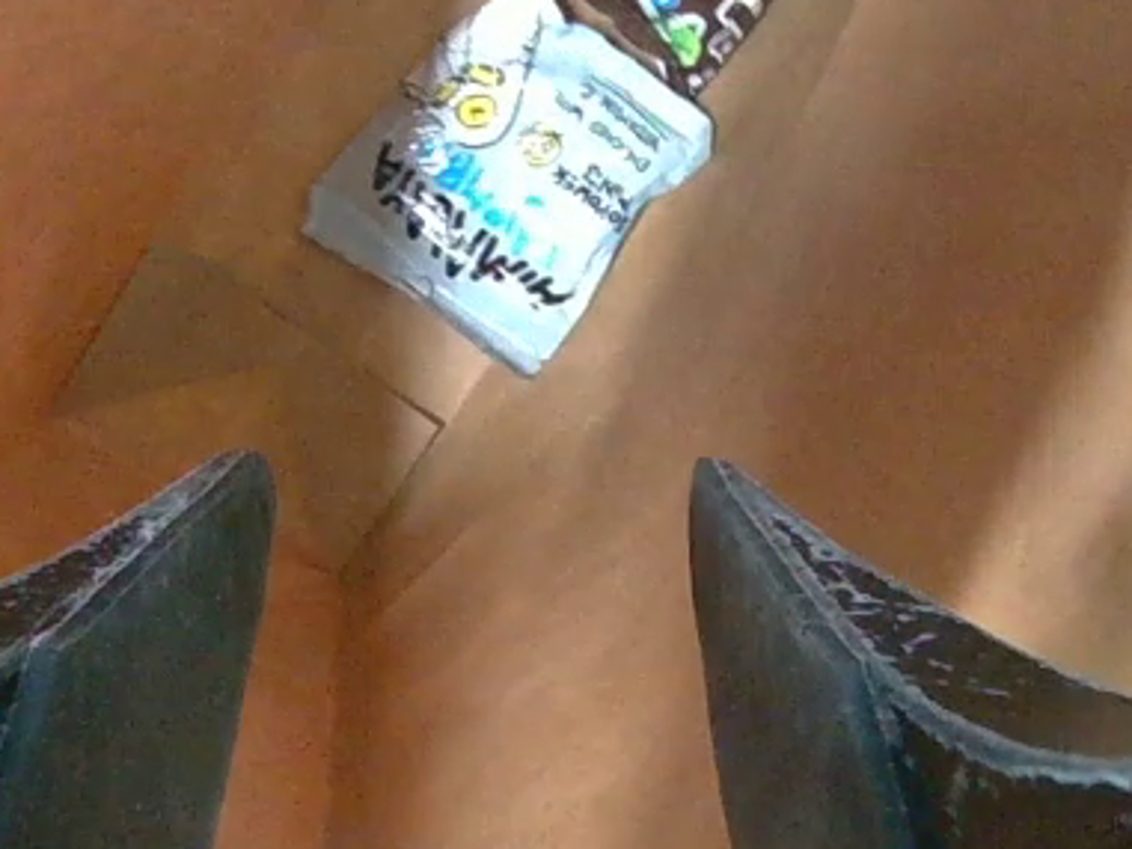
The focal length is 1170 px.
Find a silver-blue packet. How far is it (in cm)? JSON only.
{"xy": [506, 173], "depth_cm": 32.0}
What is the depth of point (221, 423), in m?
0.327
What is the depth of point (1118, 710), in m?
0.074
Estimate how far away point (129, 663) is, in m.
0.096
